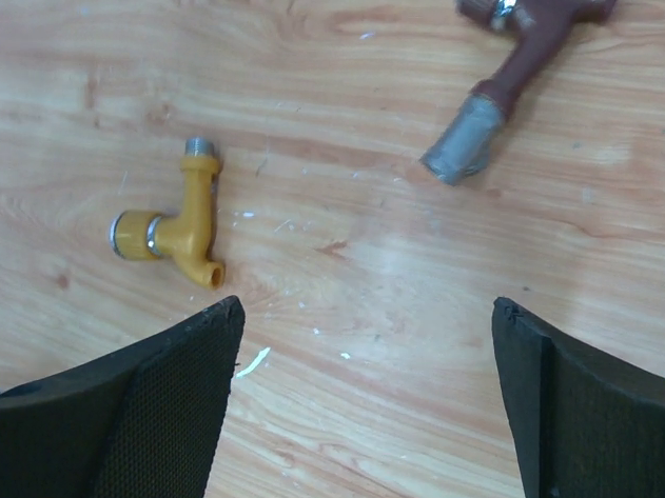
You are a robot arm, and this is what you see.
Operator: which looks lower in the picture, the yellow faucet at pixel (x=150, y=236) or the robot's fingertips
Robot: the robot's fingertips
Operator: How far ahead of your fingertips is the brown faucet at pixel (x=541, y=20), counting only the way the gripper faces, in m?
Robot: 0.176 m
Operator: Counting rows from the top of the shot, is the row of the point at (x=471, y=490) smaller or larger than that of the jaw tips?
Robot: larger
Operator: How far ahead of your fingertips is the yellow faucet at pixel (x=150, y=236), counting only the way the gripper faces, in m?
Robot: 0.135 m
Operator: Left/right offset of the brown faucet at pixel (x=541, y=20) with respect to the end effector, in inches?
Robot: right: 3.6 in
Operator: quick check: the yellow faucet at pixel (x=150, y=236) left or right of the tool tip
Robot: left
